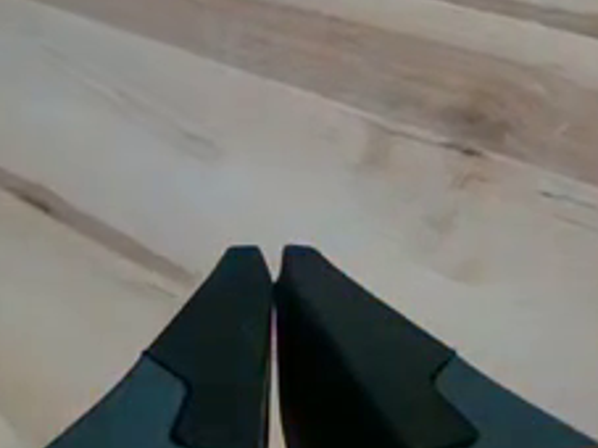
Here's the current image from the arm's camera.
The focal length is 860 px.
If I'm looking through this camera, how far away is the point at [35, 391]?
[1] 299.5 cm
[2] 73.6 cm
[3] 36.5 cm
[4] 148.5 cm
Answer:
3
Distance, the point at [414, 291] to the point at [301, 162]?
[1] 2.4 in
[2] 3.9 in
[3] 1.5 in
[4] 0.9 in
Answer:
1
